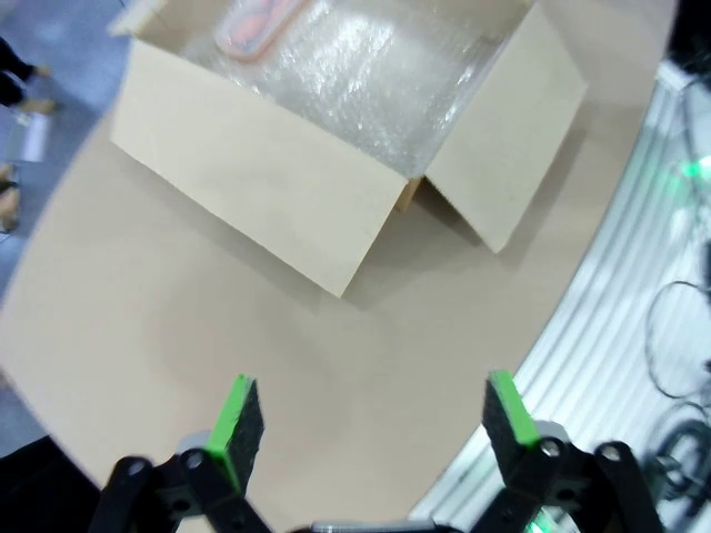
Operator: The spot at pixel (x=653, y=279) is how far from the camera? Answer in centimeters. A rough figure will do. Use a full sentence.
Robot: The spot at pixel (x=653, y=279) sits 54 cm from the camera.
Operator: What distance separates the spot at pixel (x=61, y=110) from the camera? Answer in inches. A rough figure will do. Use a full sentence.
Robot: The spot at pixel (x=61, y=110) has a depth from the camera of 59 in.
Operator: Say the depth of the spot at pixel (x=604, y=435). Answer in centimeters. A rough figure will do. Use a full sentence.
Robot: The depth of the spot at pixel (x=604, y=435) is 51 cm.
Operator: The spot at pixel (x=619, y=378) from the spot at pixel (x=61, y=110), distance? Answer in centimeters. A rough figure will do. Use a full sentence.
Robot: distance from the spot at pixel (x=619, y=378) to the spot at pixel (x=61, y=110) is roughly 231 cm
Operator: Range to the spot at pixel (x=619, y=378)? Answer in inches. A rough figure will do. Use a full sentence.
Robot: From where the picture was taken, the spot at pixel (x=619, y=378) is about 21 in away.
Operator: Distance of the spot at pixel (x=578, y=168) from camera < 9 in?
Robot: no
